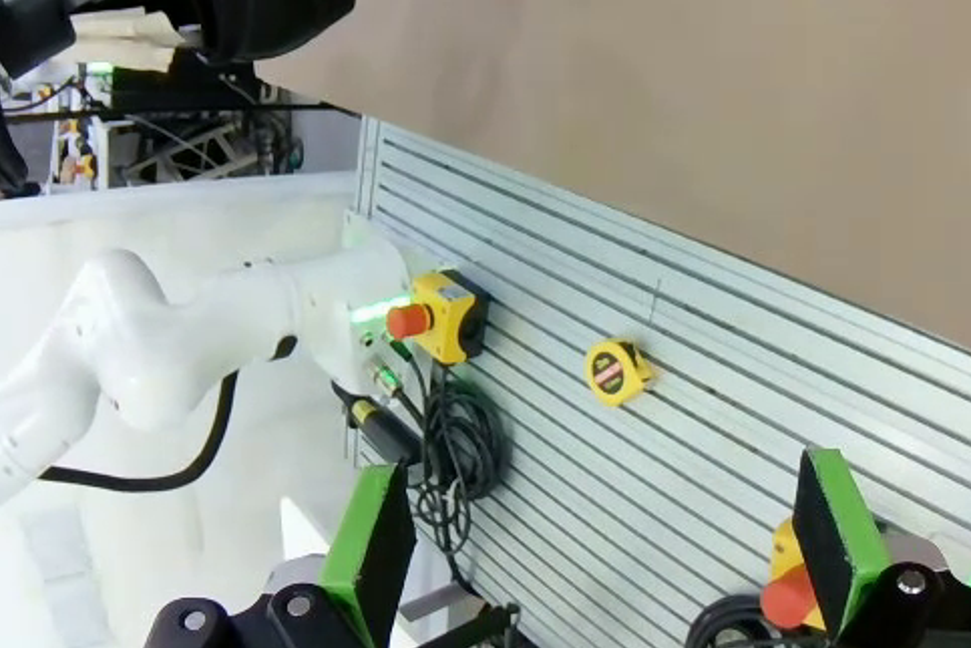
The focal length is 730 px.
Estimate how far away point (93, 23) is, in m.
1.332
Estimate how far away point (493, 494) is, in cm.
84.5
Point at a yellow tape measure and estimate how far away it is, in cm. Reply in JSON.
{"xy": [616, 367], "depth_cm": 65.7}
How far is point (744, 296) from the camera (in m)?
0.576
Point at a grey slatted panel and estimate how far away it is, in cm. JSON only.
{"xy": [853, 373], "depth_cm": 51.6}
